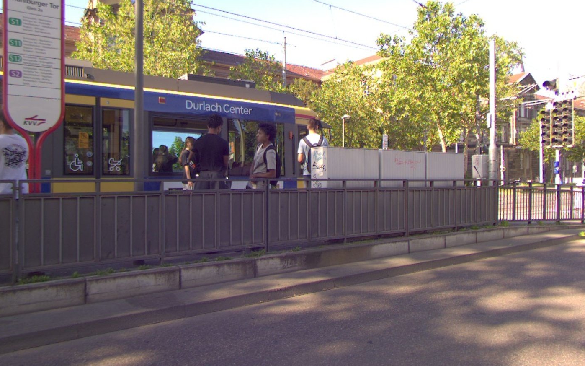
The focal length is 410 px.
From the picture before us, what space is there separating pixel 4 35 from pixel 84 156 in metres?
3.89

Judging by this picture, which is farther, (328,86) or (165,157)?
(328,86)

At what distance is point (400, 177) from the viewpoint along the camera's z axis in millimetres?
7136

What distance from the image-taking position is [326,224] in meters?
6.18

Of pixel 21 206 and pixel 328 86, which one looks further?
pixel 328 86

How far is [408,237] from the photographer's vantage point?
704 centimetres

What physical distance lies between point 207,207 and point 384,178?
10.6ft

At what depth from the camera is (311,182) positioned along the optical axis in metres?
6.44

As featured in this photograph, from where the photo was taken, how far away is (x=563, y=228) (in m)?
10.0

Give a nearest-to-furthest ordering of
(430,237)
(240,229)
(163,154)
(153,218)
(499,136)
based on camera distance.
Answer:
(153,218), (240,229), (430,237), (163,154), (499,136)

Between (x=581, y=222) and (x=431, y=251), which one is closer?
(x=431, y=251)

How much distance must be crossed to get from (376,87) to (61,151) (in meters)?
30.5

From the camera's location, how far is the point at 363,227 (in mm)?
6620

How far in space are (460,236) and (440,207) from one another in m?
0.69

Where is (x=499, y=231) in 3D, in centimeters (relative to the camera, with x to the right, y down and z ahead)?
(421, 94, 882)

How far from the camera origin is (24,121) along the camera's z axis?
3.92m

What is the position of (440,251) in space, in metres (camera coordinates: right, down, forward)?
(2.40, 1.07, 6.97)

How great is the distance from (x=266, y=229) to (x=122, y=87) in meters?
4.49

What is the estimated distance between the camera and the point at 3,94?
3.78 metres

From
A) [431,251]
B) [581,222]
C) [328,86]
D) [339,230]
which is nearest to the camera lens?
[339,230]

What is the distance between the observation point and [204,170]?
531 centimetres

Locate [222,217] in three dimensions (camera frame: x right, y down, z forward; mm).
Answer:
(-876, 412, 5084)

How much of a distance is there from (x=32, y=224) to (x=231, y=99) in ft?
19.7
